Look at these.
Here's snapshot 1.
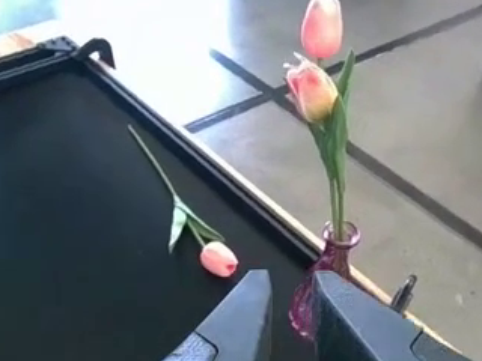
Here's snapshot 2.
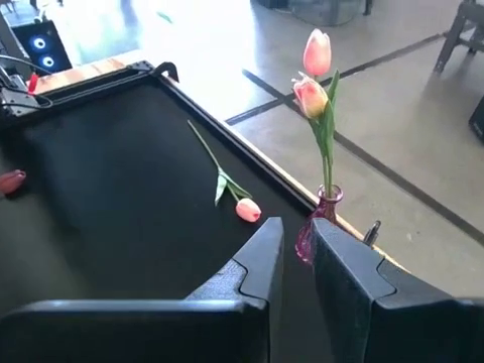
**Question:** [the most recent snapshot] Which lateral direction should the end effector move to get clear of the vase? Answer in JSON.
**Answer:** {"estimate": "left"}

